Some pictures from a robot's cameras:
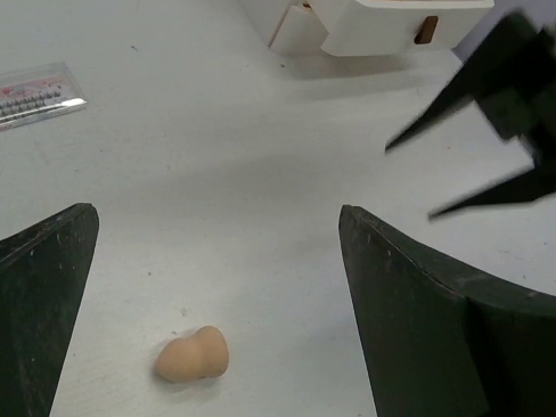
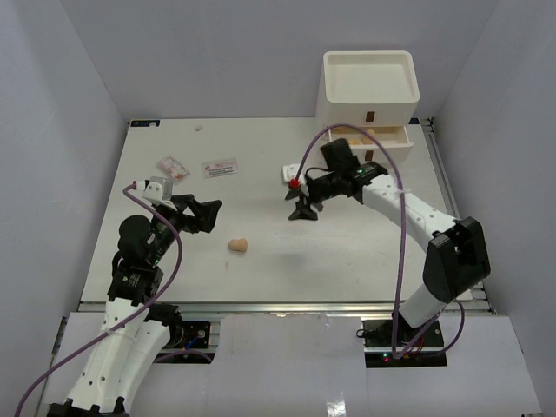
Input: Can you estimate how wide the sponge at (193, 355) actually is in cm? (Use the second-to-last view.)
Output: 3.3 cm
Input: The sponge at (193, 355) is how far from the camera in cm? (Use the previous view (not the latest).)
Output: 33.9 cm
